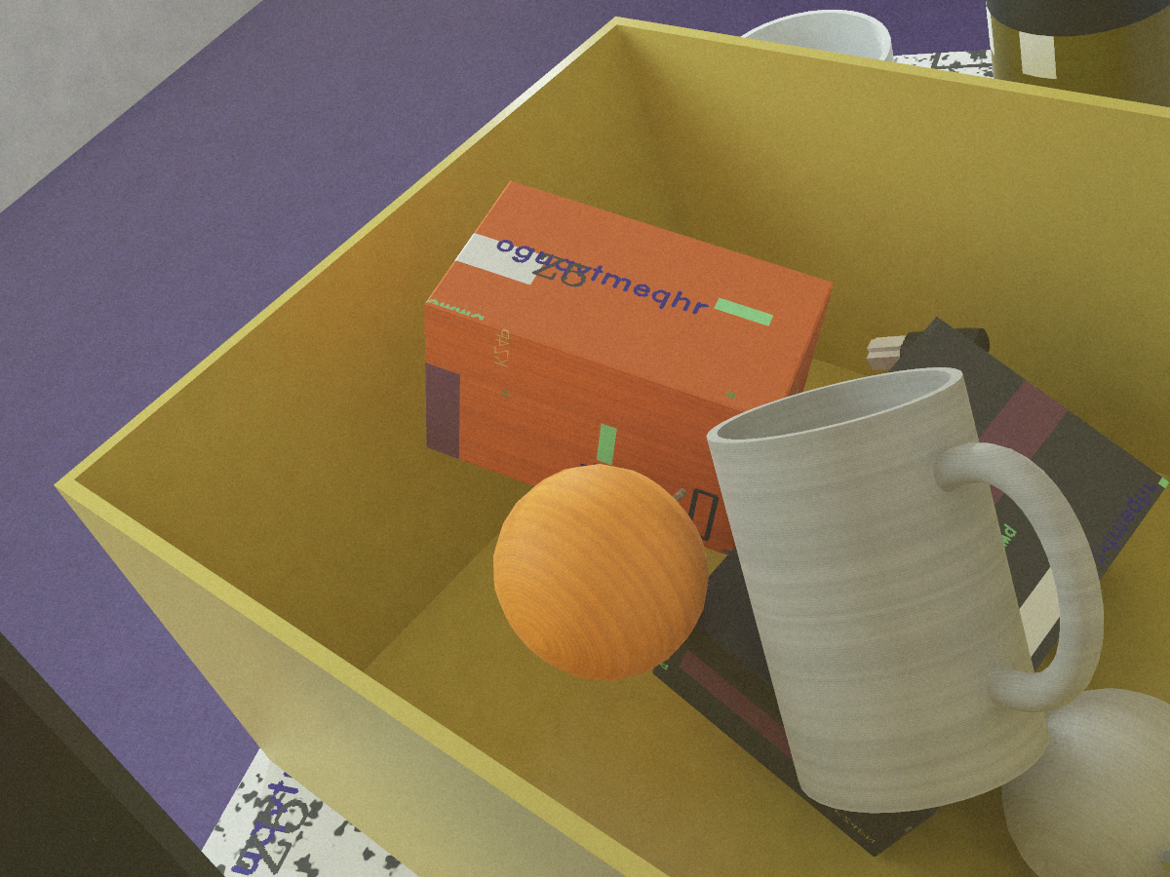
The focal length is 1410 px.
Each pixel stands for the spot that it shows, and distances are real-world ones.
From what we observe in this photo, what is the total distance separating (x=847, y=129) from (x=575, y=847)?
323 mm

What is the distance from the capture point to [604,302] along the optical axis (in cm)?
46.9

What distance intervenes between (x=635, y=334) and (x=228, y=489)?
16.9 cm

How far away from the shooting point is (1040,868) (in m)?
0.423

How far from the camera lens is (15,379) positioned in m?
2.435

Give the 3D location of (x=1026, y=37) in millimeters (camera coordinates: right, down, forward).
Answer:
(168, -153, 539)

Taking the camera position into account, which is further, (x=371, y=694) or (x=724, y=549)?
(x=724, y=549)

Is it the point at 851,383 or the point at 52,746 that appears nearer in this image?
the point at 52,746

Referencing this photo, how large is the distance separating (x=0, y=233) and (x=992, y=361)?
271.9cm

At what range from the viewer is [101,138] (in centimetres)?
302.5

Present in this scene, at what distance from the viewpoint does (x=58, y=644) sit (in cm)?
192.0

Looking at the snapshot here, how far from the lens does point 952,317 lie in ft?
1.894

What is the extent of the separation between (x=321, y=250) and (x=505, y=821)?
2176mm

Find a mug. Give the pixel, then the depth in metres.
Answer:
[900,589], 0.358 metres

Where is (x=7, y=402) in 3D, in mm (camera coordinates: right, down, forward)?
(-977, -60, 2389)

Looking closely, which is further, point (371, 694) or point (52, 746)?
point (371, 694)

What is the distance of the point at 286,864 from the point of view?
1.798ft

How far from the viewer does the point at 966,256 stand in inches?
21.55
